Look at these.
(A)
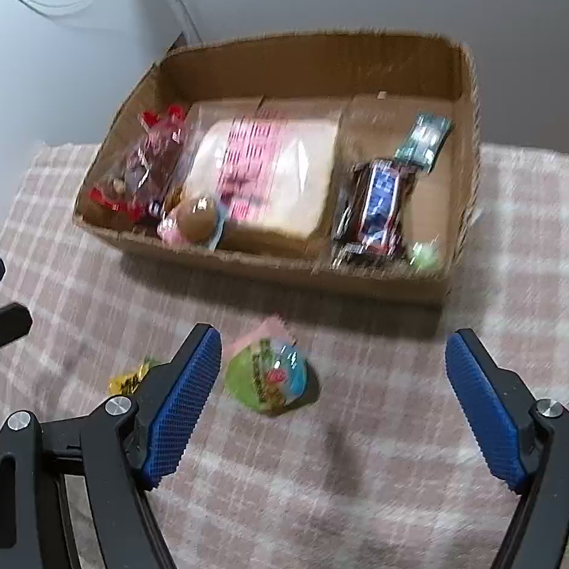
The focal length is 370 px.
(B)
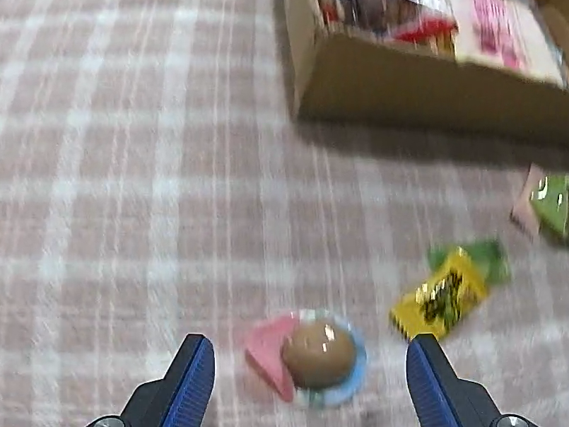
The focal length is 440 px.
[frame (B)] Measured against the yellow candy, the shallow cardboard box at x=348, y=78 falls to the left in the image.
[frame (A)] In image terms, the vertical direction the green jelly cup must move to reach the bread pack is up.
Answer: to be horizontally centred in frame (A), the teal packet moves left.
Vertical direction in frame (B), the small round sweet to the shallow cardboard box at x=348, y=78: up.
